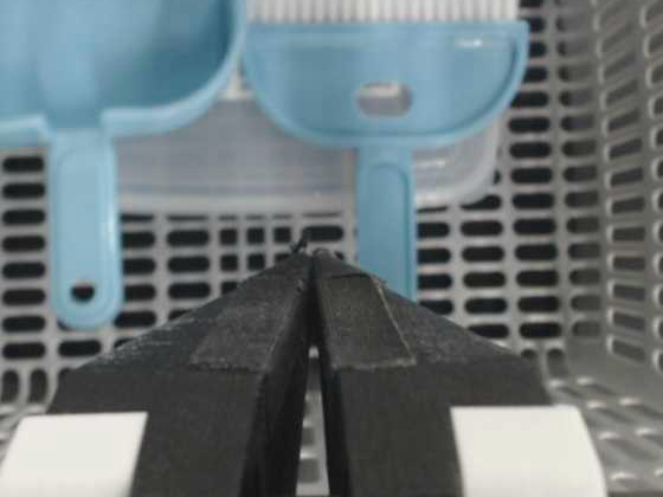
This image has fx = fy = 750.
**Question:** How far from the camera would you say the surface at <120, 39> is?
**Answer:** 332 millimeters.

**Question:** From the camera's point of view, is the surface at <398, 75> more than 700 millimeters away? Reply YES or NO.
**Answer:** NO.

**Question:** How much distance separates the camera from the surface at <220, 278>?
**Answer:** 403 millimeters.

